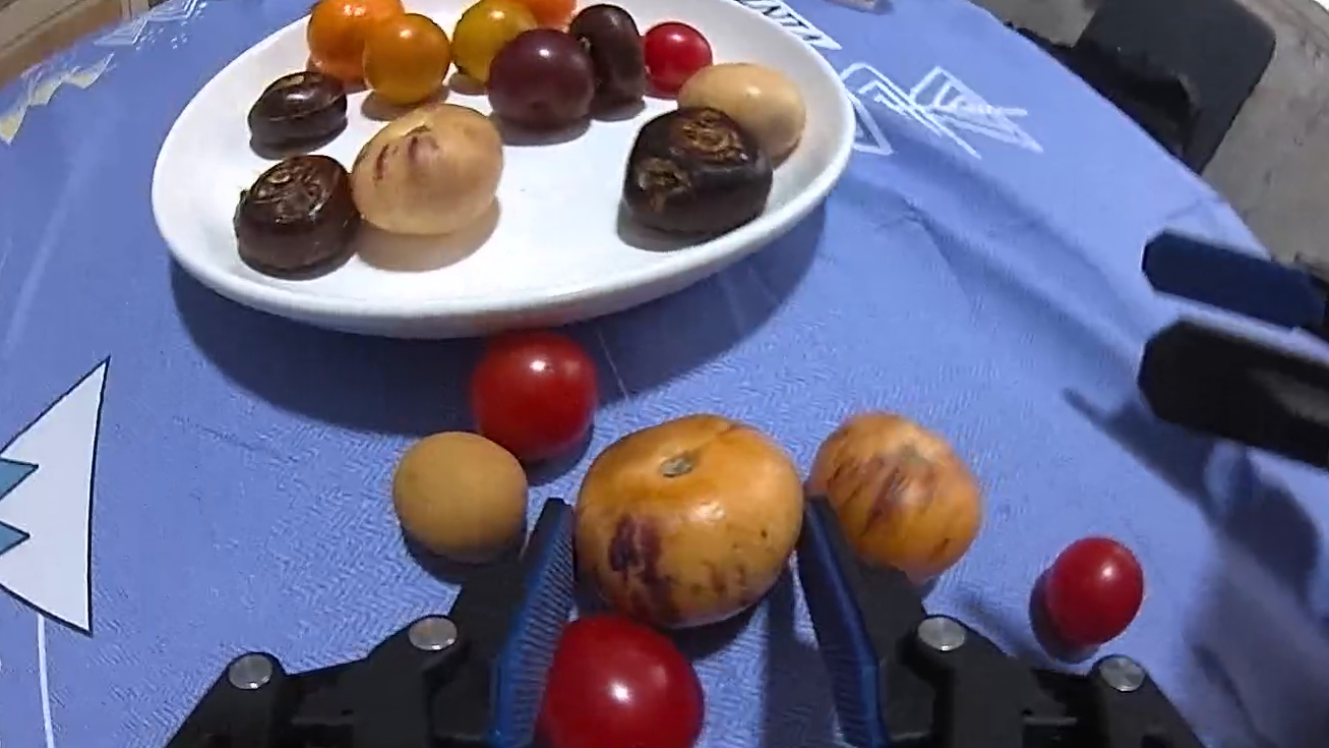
Split the photo with one vertical cut so the small yellow fruit at [459, 495] and the large orange-yellow fruit at [687, 517] land in different parts: is the small yellow fruit at [459, 495] in the left or right part? -> left
To separate the streaked orange fruit at [897, 492] from the small yellow fruit at [459, 495] by inserting the gripper between them, on which side of the small yellow fruit at [459, 495] does it enter in the image, right or left? -> right
To swap the small tomato at [1092, 588] and the large orange-yellow fruit at [687, 517], which way should someone at the camera slide the large orange-yellow fruit at [687, 517], left or right? -> right
Working right-to-left across the frame, which of the streaked orange fruit at [897, 492] and the red tomato at [621, 696] gets handled last, the streaked orange fruit at [897, 492] or the red tomato at [621, 696]? -> the red tomato
For a grab at the centre of this view, which way should the robot correct to get the small tomato at [1092, 588], left or right? -> right
